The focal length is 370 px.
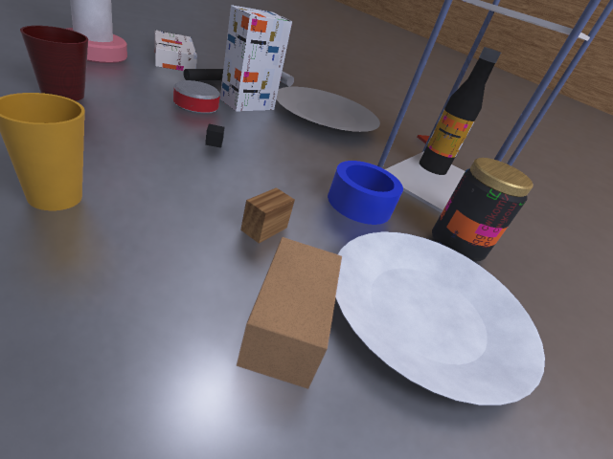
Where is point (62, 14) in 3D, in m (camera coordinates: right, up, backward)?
(-0.648, 0.572, -0.989)

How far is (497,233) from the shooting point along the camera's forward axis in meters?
0.497

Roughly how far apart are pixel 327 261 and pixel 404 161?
47.2 centimetres

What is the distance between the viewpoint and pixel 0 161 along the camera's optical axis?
0.445m

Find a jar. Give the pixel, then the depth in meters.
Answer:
[482, 207], 0.477 meters

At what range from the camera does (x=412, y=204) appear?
628 mm

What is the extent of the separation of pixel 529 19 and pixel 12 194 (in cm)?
64.9

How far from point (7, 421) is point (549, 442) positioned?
0.423 meters

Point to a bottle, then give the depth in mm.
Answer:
(458, 117), 680 mm

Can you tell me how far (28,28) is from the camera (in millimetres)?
568

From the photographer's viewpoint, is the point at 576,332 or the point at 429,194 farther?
the point at 429,194

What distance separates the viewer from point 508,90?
1917 mm

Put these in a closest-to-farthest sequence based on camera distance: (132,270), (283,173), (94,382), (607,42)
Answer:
(94,382), (132,270), (283,173), (607,42)

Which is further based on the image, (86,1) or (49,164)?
(86,1)

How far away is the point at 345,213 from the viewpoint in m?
0.541

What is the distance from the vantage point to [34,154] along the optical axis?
353 mm

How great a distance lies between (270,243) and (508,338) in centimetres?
28.7

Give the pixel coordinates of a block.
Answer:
(215, 136)

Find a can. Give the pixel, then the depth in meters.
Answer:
[195, 97], 0.679 meters

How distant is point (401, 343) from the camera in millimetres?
371

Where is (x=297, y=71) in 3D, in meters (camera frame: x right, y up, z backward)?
(-0.028, 0.486, -1.141)
